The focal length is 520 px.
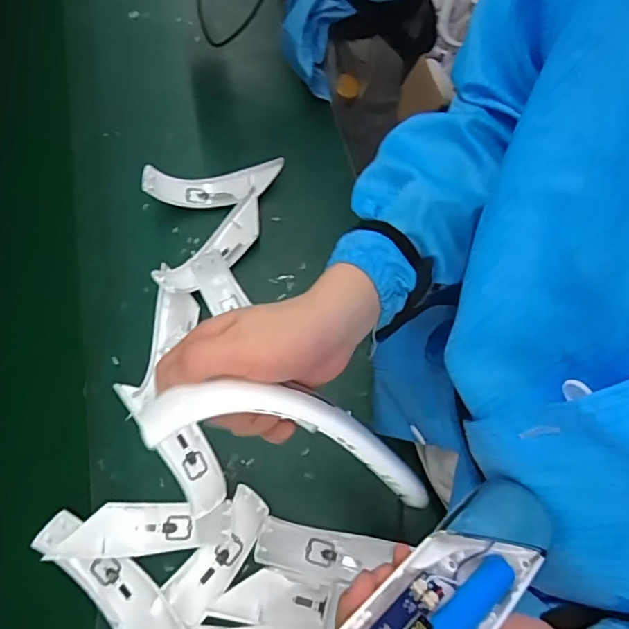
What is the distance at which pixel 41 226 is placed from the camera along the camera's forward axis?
77.5cm

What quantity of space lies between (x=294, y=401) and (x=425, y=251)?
0.125 meters

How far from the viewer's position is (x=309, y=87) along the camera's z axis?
78.3cm

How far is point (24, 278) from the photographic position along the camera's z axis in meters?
0.793

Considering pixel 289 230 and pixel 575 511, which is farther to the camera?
pixel 289 230

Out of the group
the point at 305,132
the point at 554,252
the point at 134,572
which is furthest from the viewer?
the point at 305,132

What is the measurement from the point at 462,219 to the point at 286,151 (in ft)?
1.550

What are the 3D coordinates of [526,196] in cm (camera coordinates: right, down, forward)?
(10.5, -5.9, 26.1)

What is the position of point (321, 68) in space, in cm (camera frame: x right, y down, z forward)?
(1.0, -38.2, 81.5)

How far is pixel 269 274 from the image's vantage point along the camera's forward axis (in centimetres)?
67.7

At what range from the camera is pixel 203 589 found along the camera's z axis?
20.89 inches

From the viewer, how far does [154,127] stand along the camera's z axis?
0.803m

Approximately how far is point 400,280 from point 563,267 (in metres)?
0.092

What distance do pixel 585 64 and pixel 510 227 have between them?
0.081m

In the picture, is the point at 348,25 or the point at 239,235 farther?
the point at 348,25

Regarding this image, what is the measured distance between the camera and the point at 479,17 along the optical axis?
0.342 metres

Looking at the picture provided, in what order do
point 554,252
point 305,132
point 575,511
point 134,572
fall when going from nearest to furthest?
point 554,252, point 575,511, point 134,572, point 305,132

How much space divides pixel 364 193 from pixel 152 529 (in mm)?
420

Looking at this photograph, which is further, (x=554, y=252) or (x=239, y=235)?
(x=239, y=235)

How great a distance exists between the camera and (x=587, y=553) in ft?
0.969

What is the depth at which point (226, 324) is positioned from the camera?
297 millimetres

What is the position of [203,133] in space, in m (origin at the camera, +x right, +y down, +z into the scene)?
(-0.166, -0.271, 0.785)

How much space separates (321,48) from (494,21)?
0.515 metres
